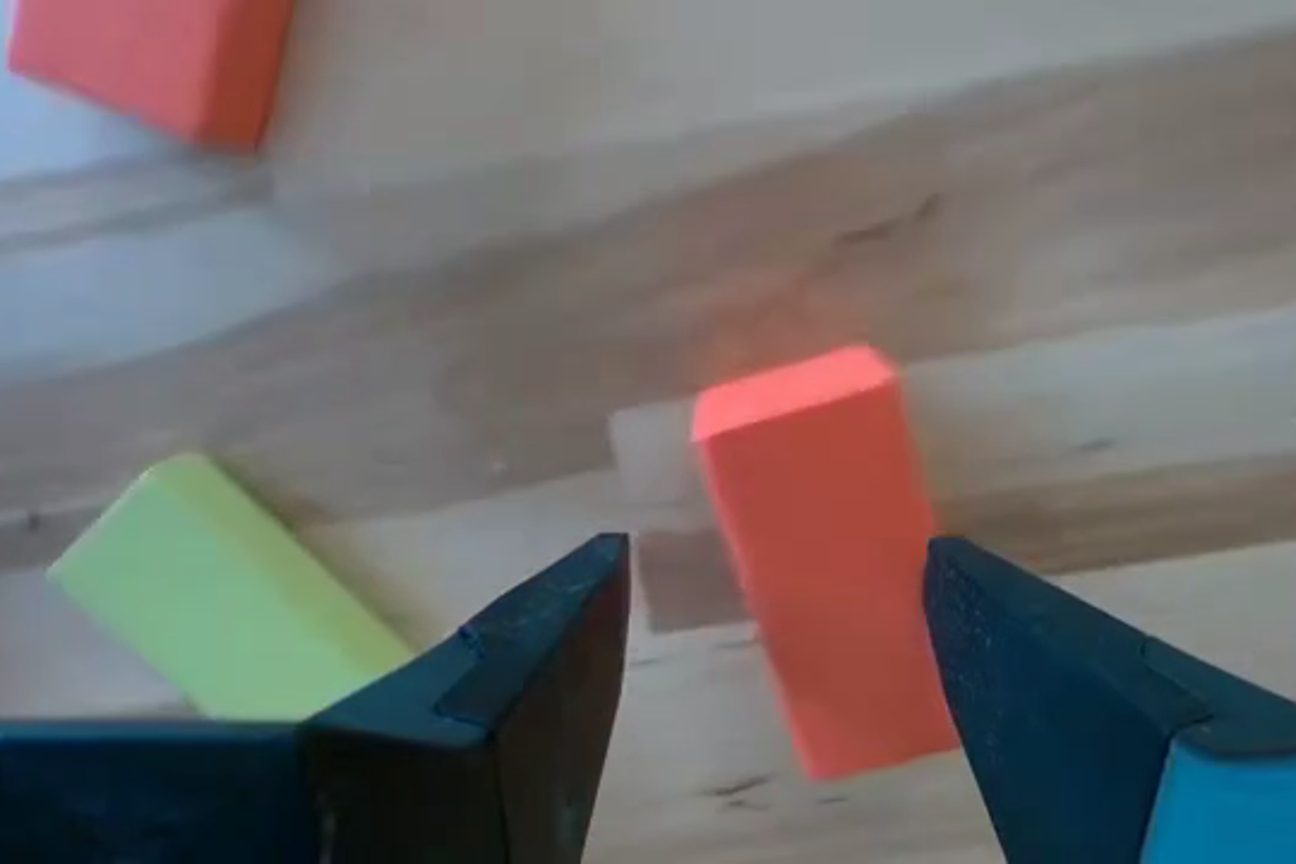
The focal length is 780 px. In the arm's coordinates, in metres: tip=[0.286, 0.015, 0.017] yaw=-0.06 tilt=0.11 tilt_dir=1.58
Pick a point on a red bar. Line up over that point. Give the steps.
Red bar: pixel (824, 565)
Spot straight below the gripper: (789, 561)
Gap right in the image ~ 0.005 m
Gap up in the image ~ -0.001 m
Image right, in the arm's axes = (cos(yaw), sin(yaw)) = (cos(-0.06), sin(-0.06)) = (0.998, -0.060)
Image up, in the arm's axes = (-sin(yaw), cos(yaw)) = (0.060, 0.998)
Move = gap right * image right + gap up * image up = 0.005 * (0.998, -0.060) + (-0.001) * (0.060, 0.998) = (0.005, -0.001) m
New position = tip + move = (0.286, 0.015) + (0.005, -0.001) = (0.291, 0.014) m
Length of the move = sqrt(0.005**2 + (-0.001)**2) = 0.005 m
Lined up before the move (within 0.02 m)? 0.005 < 0.02, so yes
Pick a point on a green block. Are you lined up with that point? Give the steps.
Green block: pixel (222, 610)
Spot straight below the gripper: (789, 561)
Gap right in the image ~ -0.098 m
Gap up in the image ~ -0.017 m
Image right, in the arm's axes = (cos(yaw), sin(yaw)) = (cos(-0.06), sin(-0.06)) = (0.998, -0.060)
Image up, in the arm's axes = (-sin(yaw), cos(yaw)) = (0.060, 0.998)
Move = gap right * image right + gap up * image up = -0.098 * (0.998, -0.060) + (-0.017) * (0.060, 0.998) = (-0.099, -0.011) m
New position = tip + move = (0.286, 0.015) + (-0.099, -0.011) = (0.187, 0.004) m
Length of the move = sqrt((-0.099)**2 + (-0.011)**2) = 0.100 m
Lined up (within 0.02 m)? 0.100 >= 0.02, so no
